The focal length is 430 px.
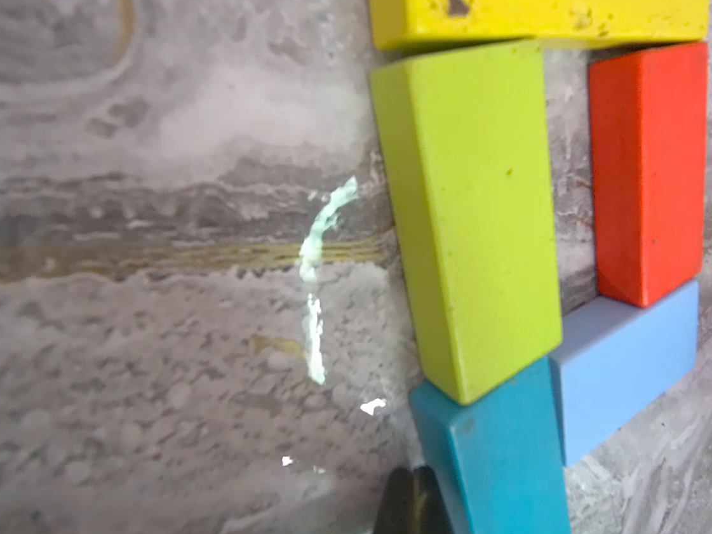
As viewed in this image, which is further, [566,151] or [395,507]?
[566,151]

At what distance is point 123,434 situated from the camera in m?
0.073

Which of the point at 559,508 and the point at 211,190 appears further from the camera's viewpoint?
the point at 559,508

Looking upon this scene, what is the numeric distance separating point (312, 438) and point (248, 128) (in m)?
0.055

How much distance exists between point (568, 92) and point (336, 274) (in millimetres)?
72

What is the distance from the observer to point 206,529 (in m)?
0.082

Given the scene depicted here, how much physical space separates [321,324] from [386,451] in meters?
0.034

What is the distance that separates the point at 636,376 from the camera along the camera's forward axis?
10.8 centimetres

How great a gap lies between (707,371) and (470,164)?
0.530 ft

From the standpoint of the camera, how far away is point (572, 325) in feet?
0.352

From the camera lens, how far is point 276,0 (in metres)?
0.068

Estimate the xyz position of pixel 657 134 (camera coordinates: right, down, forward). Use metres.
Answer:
(0.073, -0.030, 0.093)

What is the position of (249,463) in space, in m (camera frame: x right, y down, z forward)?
(-0.019, 0.033, 0.083)

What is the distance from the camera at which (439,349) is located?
0.271 ft

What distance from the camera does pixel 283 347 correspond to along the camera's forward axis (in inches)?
3.18

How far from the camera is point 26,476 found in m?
0.069

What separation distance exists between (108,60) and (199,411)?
52mm

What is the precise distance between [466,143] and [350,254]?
0.095ft

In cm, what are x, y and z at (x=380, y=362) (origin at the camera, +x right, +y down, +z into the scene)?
(0.6, 1.8, 9.0)

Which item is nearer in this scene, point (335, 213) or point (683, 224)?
point (335, 213)

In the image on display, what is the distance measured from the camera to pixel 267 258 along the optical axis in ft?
0.250
